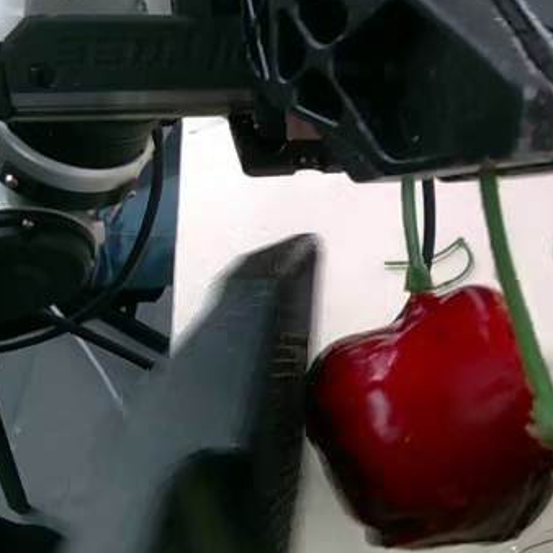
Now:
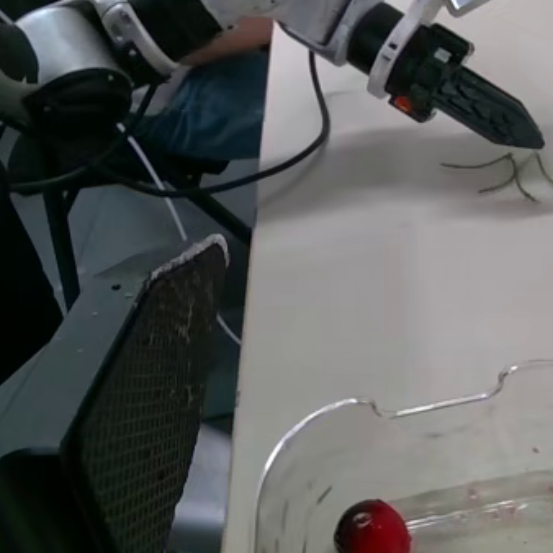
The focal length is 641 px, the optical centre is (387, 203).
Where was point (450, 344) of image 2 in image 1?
hidden
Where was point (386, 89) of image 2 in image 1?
moved
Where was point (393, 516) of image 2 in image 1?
out of view
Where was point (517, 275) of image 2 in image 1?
hidden
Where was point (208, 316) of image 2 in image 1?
on the gripper
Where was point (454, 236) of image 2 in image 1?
hidden
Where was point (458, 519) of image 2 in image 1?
out of view
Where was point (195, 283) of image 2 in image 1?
on the gripper
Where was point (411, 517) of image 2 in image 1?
out of view
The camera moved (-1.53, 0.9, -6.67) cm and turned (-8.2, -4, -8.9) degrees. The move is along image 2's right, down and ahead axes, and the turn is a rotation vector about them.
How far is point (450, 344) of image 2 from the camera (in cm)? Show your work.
Match in image 1: hidden, so can't triangulate
Depth: about 35.3 cm
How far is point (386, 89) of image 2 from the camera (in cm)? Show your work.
Match in image 1: it moved, so can't triangulate
Depth: about 41.2 cm
